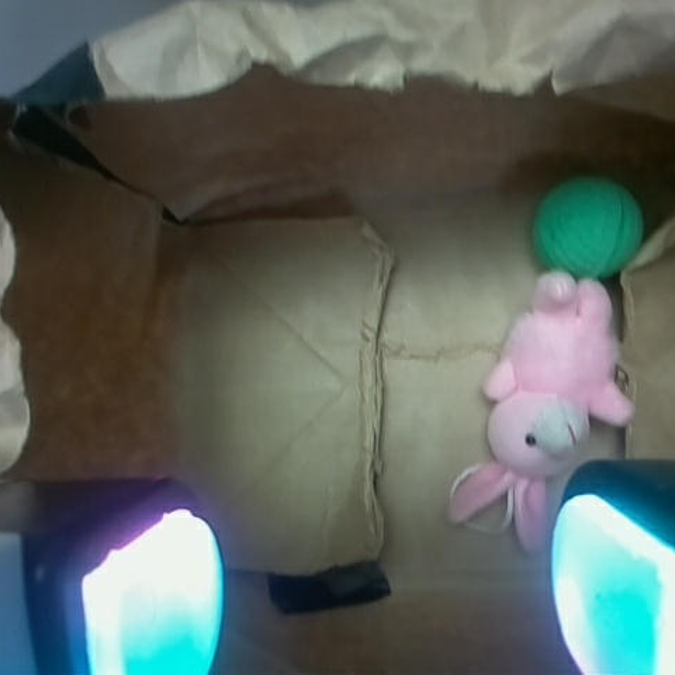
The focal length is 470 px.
How wide is the green ball at pixel (585, 227) where the fingers would close on it?
a. 39 millimetres b. 25 millimetres c. 59 millimetres d. 89 millimetres
a
Which object lies further away from the lens, the pink plush bunny at pixel (551, 400) or the brown paper bag at pixel (276, 380)?
a. the pink plush bunny b. the brown paper bag
b
